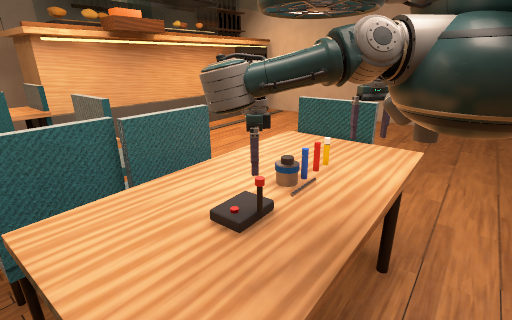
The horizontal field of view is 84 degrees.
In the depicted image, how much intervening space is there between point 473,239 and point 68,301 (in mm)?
2458

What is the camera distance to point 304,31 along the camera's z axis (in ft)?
20.694

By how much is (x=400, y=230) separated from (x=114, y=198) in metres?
2.008

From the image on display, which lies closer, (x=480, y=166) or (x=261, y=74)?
(x=261, y=74)

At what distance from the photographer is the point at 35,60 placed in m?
3.527

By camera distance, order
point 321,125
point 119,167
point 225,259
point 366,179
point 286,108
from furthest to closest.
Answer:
1. point 286,108
2. point 321,125
3. point 119,167
4. point 366,179
5. point 225,259

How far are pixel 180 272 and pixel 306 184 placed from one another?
60.5 centimetres

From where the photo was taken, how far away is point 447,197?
2.663m

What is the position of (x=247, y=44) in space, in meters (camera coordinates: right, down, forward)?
(-0.193, -2.627, 6.456)

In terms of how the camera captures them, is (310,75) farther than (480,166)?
No

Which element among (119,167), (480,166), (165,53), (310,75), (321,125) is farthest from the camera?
(165,53)

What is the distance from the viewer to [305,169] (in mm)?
1187

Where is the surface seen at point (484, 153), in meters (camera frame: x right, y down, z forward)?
(3.105, -0.088, 3.857)

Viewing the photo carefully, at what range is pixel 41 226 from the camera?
0.880m

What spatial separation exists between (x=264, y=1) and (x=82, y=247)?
768 mm

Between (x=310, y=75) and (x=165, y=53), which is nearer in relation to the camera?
(x=310, y=75)

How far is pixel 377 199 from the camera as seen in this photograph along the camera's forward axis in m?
1.028

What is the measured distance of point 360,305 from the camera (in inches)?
59.57

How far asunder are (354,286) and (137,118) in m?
1.478

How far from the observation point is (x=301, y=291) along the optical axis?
24.66 inches

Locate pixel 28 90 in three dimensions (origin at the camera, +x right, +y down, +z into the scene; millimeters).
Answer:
(-2475, -756, 3088)

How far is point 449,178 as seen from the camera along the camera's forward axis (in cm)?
307.7

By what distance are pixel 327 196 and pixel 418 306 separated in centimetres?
98.4
